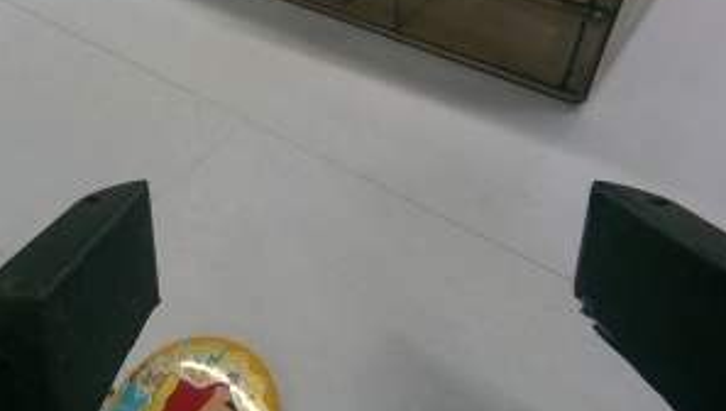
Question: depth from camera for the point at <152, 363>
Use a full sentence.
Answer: The distance from the camera to the point at <152, 363> is 13.7 centimetres.

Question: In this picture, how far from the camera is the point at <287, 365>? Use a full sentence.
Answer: The scene depth at the point at <287, 365> is 14.2 centimetres.

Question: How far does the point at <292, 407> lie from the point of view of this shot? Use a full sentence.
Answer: Measured from the camera, the point at <292, 407> is 13.5 centimetres away.

